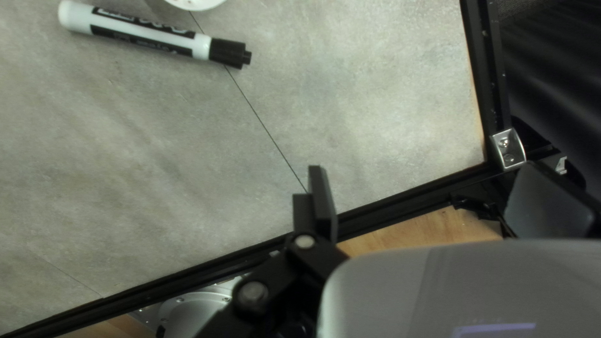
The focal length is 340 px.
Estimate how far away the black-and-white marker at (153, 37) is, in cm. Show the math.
Actual size ~ 1.5 cm
Edge pixels: (151, 48), (157, 24)
Size in the image = sqrt((157 - 151)**2 + (48 - 24)**2) = 25 px
Depth = focal length * actual size / size in the image = 340 * 1.5 / 25 = 20.4 cm
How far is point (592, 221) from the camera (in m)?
0.113
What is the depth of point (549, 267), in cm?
7.5
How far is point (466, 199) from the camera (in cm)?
29.1
